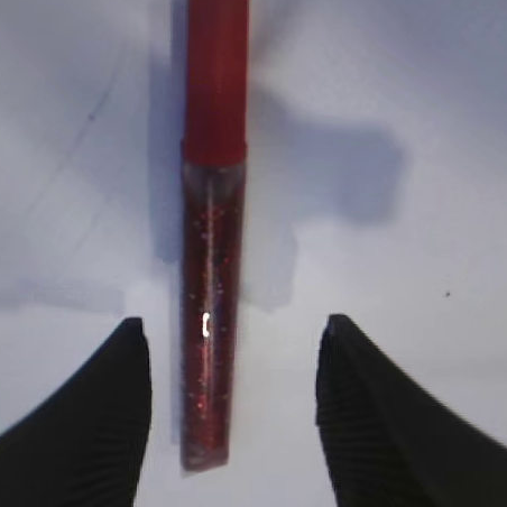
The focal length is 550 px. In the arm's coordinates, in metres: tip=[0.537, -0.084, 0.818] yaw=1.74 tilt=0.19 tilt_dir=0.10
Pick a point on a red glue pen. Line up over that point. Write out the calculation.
Red glue pen: at (218, 10)
Going straight down, the gripper lands at: (231, 294)
Error right in the picture ≈ -0.003 m
Error up in the picture ≈ 0.063 m
Picture right, in the arm's axes = (cos(yaw), sin(yaw)) = (cos(1.74), sin(1.74)) = (-0.168, 0.986)
Picture up, in the arm's axes = (-sin(yaw), cos(yaw)) = (-0.986, -0.168)
Move = error right × picture right + error up × picture up = -0.003 × (-0.168, 0.986) + 0.063 × (-0.986, -0.168) = (-0.062, -0.014) m
Target = tip + move = (0.537, -0.084) + (-0.062, -0.014) = (0.475, -0.098) m
Length of the move = √((-0.062)² + (-0.014)²) = 0.064 m
Lined up before moving (within 0.02 m)? 0.064 ≥ 0.02, so no
